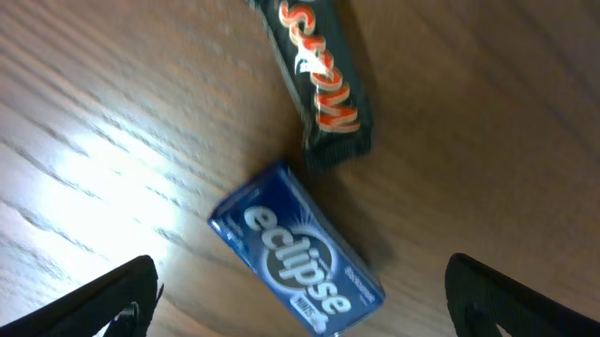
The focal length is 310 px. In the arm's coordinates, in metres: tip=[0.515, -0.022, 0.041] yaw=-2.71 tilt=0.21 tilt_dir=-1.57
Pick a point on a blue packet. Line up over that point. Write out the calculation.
Blue packet: pixel (269, 221)
Spot straight below the gripper: (291, 236)
Error right in the image ≈ -0.008 m
Error up in the image ≈ 0.007 m
Image right, in the arm's axes = (cos(yaw), sin(yaw)) = (cos(-2.71), sin(-2.71)) = (-0.908, -0.418)
Image up, in the arm's axes = (-sin(yaw), cos(yaw)) = (0.418, -0.908)
Move = error right · image right + error up · image up = -0.008 · (-0.908, -0.418) + 0.007 · (0.418, -0.908) = (0.010, -0.003) m
Goal = tip + move = (0.515, -0.022) + (0.010, -0.003) = (0.525, -0.025) m
Length of the move = √(0.010² + (-0.003)²) = 0.010 m
Already lined up (within 0.02 m)? 0.010 < 0.02, so yes
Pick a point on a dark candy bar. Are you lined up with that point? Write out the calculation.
Dark candy bar: pixel (301, 21)
Spot straight below the gripper: (291, 236)
Error right in the image ≈ 0.005 m
Error up in the image ≈ 0.080 m
Image right, in the arm's axes = (cos(yaw), sin(yaw)) = (cos(-2.71), sin(-2.71)) = (-0.908, -0.418)
Image up, in the arm's axes = (-sin(yaw), cos(yaw)) = (0.418, -0.908)
Move = error right · image right + error up · image up = 0.005 · (-0.908, -0.418) + 0.080 · (0.418, -0.908) = (0.029, -0.075) m
Goal = tip + move = (0.515, -0.022) + (0.029, -0.075) = (0.544, -0.097) m
Length of the move = √(0.029² + (-0.075)²) = 0.080 m
Lined up (within 0.02 m)? 0.080 ≥ 0.02, so no
